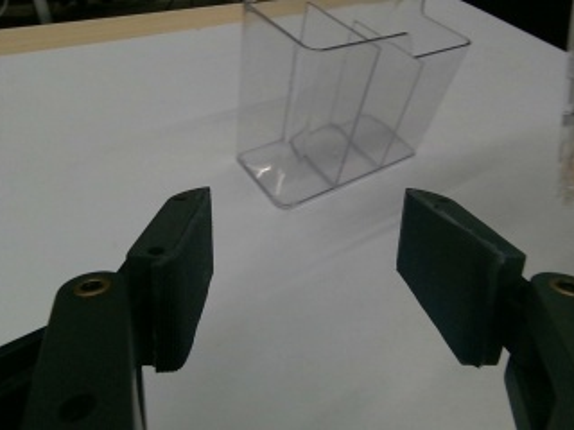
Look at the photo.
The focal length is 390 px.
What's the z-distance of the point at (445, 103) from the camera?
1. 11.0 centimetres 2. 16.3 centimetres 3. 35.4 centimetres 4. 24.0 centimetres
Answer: 3.
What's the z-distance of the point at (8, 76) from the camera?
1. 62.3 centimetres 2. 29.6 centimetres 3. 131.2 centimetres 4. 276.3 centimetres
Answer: 2.
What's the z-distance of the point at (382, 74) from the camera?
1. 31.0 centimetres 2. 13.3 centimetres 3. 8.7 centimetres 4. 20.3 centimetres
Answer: 4.
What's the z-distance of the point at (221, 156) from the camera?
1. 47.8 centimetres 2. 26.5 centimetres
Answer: 2.
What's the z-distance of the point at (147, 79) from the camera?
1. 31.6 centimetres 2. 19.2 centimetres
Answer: 1.
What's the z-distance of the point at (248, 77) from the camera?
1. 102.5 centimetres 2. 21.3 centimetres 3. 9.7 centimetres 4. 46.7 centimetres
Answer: 2.
